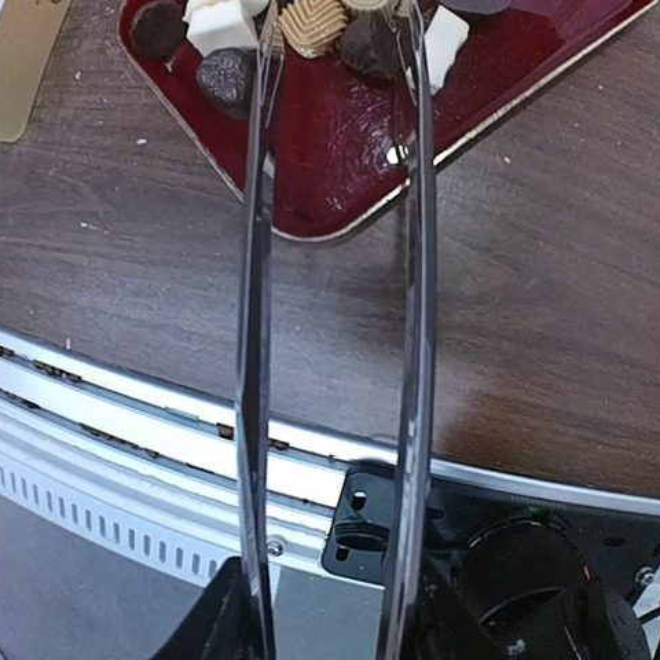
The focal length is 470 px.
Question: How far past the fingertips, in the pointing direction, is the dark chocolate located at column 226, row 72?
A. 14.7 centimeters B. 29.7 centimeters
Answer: A. 14.7 centimeters

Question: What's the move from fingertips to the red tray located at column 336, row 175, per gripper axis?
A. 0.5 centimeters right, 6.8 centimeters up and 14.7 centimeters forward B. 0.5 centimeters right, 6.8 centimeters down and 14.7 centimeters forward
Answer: A. 0.5 centimeters right, 6.8 centimeters up and 14.7 centimeters forward

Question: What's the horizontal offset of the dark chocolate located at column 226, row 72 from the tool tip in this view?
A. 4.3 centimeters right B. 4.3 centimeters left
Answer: B. 4.3 centimeters left

